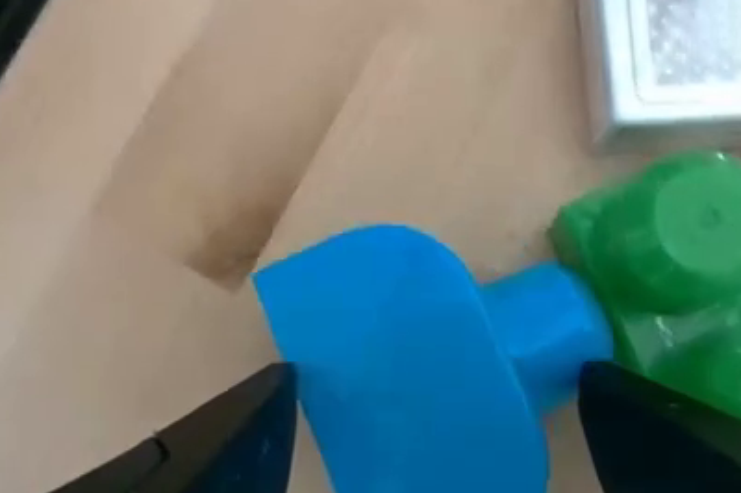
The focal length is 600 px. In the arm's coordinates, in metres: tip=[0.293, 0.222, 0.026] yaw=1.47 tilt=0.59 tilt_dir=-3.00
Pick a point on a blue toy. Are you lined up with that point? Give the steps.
Blue toy: pixel (421, 391)
Spot straight below the gripper: (436, 385)
Offset right in the image ≈ -0.002 m
Offset up in the image ≈ -0.001 m
Image right, in the arm's axes = (cos(yaw), sin(yaw)) = (cos(1.47), sin(1.47)) = (0.101, 0.995)
Image up, in the arm's axes = (-sin(yaw), cos(yaw)) = (-0.995, 0.101)
Move = offset right × image right + offset up × image up = -0.002 × (0.101, 0.995) + (-0.001) × (-0.995, 0.101) = (0.001, -0.002) m
Target = tip + move = (0.293, 0.222) + (0.001, -0.002) = (0.294, 0.220) m
Length of the move = √(0.001² + (-0.002)²) = 0.002 m
Lined up (within 0.02 m)? 0.002 < 0.02, so yes
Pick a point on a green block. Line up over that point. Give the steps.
Green block: pixel (712, 299)
Spot straight below the gripper: (436, 385)
Offset right in the image ≈ 0.048 m
Offset up in the image ≈ 0.014 m
Image right, in the arm's axes = (cos(yaw), sin(yaw)) = (cos(1.47), sin(1.47)) = (0.101, 0.995)
Image up, in the arm's axes = (-sin(yaw), cos(yaw)) = (-0.995, 0.101)
Move = offset right × image right + offset up × image up = 0.048 × (0.101, 0.995) + 0.014 × (-0.995, 0.101) = (-0.009, 0.049) m
Target = tip + move = (0.293, 0.222) + (-0.009, 0.049) = (0.284, 0.271) m
Length of the move = √((-0.009)² + 0.049²) = 0.050 m
Already lined up (within 0.02 m)? 0.050 ≥ 0.02, so no
